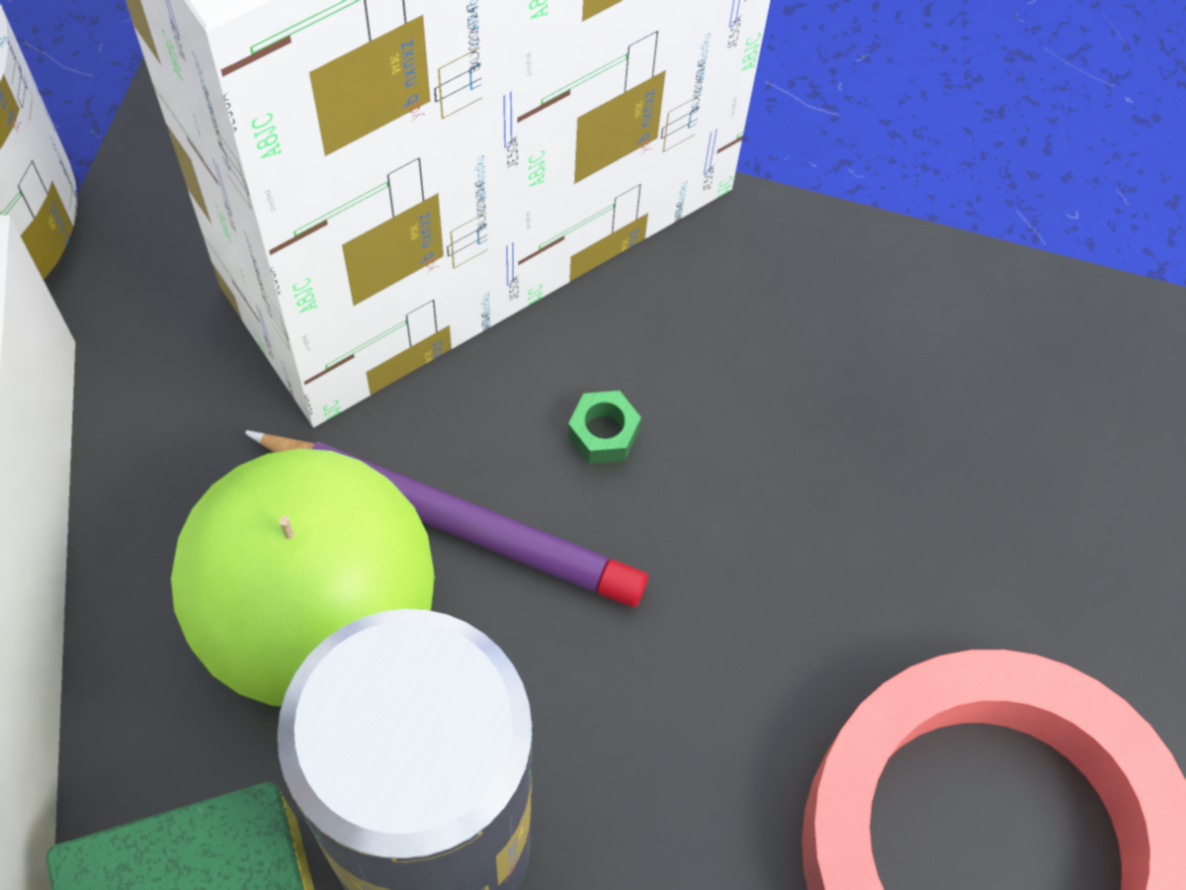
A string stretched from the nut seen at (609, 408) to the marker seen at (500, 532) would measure 54 mm.
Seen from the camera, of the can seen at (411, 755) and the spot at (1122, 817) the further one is the spot at (1122, 817).
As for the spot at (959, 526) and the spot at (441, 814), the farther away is the spot at (959, 526).
